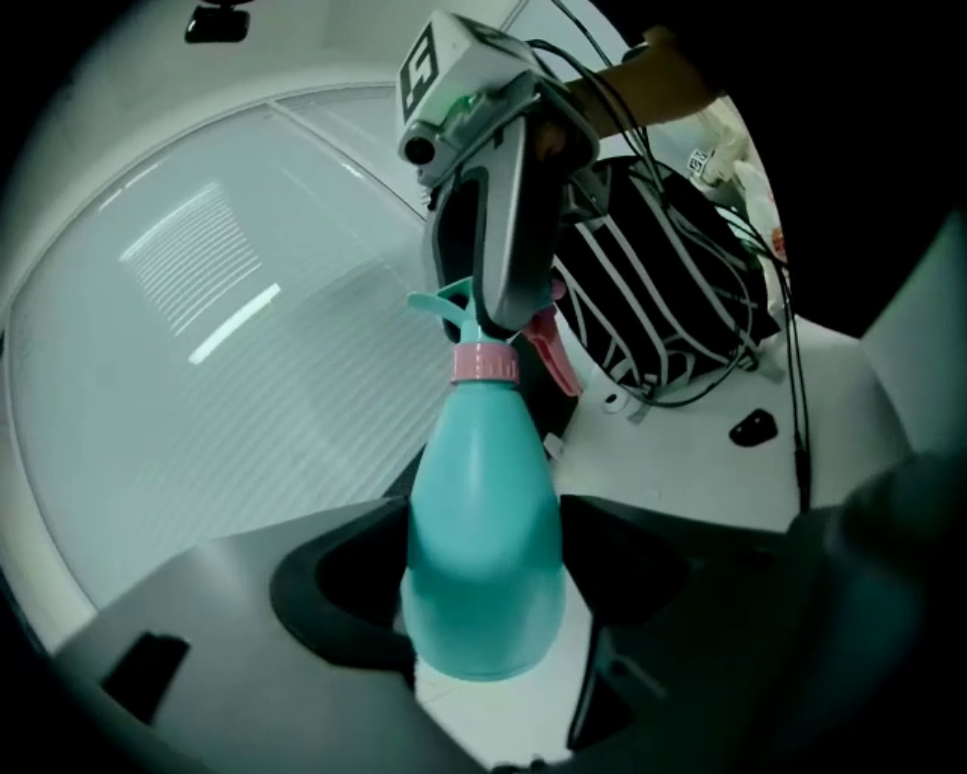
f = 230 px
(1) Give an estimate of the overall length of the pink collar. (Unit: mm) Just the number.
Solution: 20
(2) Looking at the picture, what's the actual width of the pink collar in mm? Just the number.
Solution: 12
